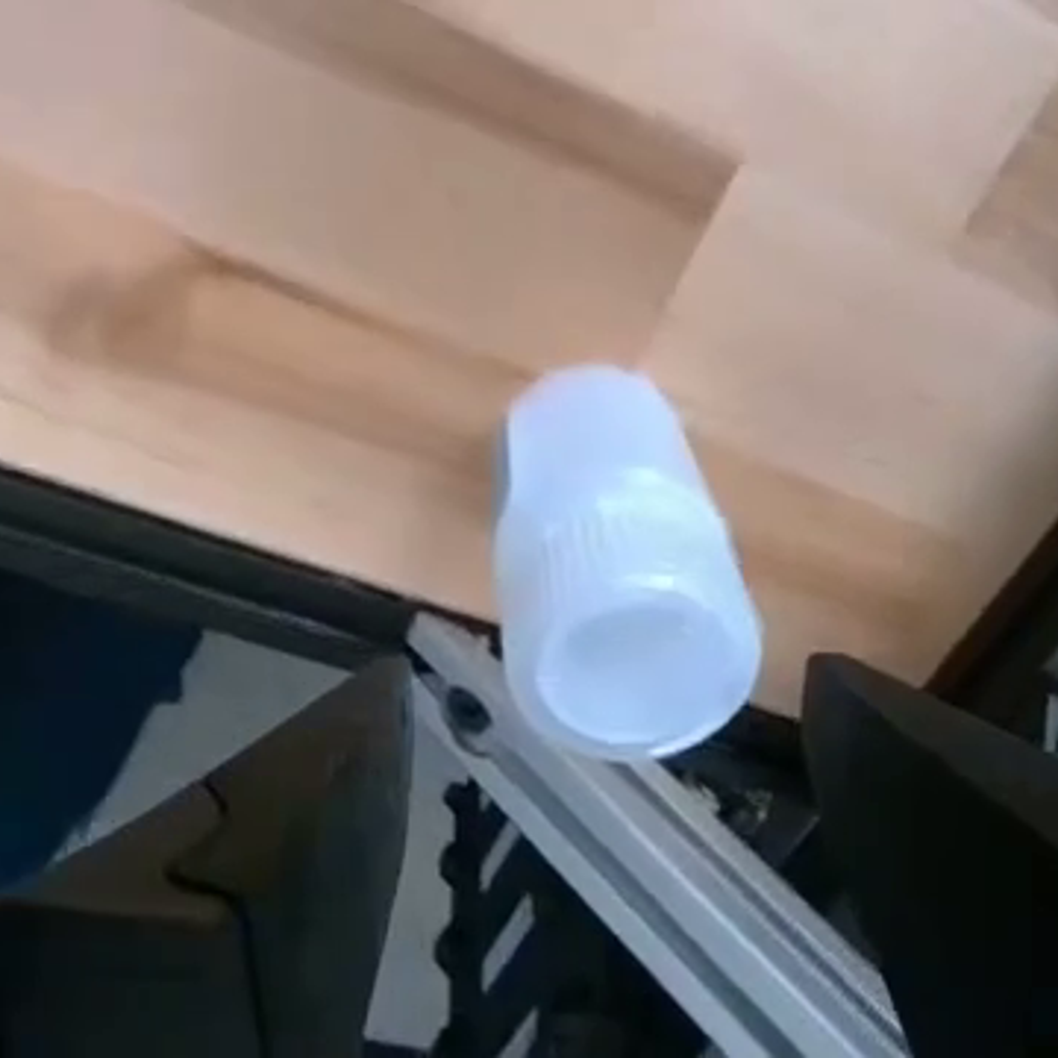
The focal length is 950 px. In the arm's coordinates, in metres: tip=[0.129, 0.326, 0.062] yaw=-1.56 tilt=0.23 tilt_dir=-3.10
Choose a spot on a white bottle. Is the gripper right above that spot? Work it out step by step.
White bottle: pixel (621, 559)
Going straight down, the gripper lands at: (620, 633)
Error right in the picture ≈ 0.000 m
Error up in the picture ≈ 0.006 m
Picture right, in the arm's axes = (cos(yaw), sin(yaw)) = (cos(-1.56), sin(-1.56)) = (0.011, -1.000)
Picture up, in the arm's axes = (-sin(yaw), cos(yaw)) = (1.000, 0.011)
Move = error right · picture right + error up · picture up = 0.000 · (0.011, -1.000) + 0.006 · (1.000, 0.011) = (0.006, 0.000) m
Target = tip + move = (0.129, 0.326) + (0.006, 0.000) = (0.135, 0.326) m
Length of the move = √(0.006² + 0.000²) = 0.006 m
Lined up (within 0.02 m)? 0.006 < 0.02, so yes
